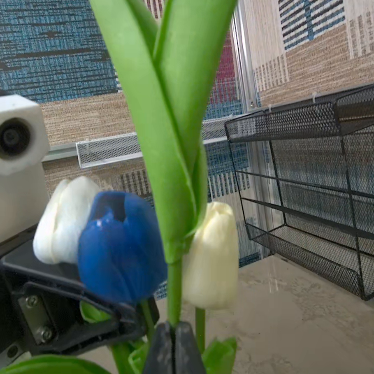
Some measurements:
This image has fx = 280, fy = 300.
**Question:** Order the blue tulip at <119, 247> and the point at <12, 249> by distance to the camera: which is closest?
**Answer:** The blue tulip at <119, 247>

**Question:** The blue tulip at <119, 247> and the point at <93, 266>: distance?
**Answer:** 1.2 centimeters

**Question:** So which is further, the point at <136, 206> or the point at <14, 253>?
**Answer:** The point at <14, 253>

**Question:** Let me check the distance from the point at <14, 253> to the point at <373, 39>.
**Answer:** 59.6 centimeters

